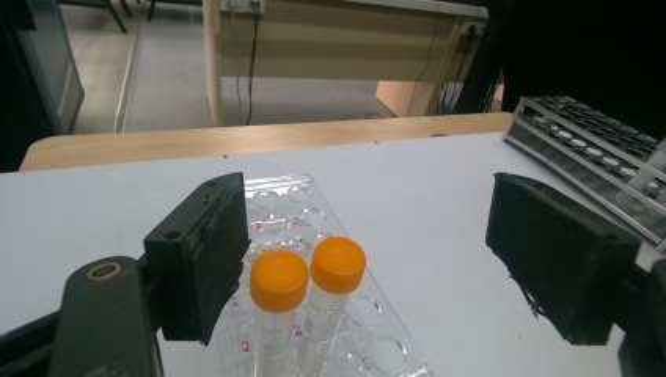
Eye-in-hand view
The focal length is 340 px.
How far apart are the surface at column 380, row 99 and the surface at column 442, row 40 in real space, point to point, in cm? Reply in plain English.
The distance of the surface at column 380, row 99 from the surface at column 442, row 40 is about 76 cm.

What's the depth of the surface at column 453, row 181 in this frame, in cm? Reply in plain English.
Relative to the camera, the surface at column 453, row 181 sits at a depth of 42 cm.

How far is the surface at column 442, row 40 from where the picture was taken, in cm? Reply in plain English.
From where the picture was taken, the surface at column 442, row 40 is about 166 cm away.

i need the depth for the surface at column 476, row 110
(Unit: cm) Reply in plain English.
From the lens, the surface at column 476, row 110 is about 155 cm away.

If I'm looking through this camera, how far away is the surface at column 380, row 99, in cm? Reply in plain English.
The z-distance from the camera to the surface at column 380, row 99 is 239 cm.

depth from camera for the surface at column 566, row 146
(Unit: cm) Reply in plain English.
The camera sees the surface at column 566, row 146 at a depth of 45 cm.

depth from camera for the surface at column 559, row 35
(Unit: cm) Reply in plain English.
In camera coordinates, the surface at column 559, row 35 has a depth of 115 cm.

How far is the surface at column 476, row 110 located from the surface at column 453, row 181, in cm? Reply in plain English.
As the crow flies, the surface at column 476, row 110 to the surface at column 453, row 181 is 129 cm.

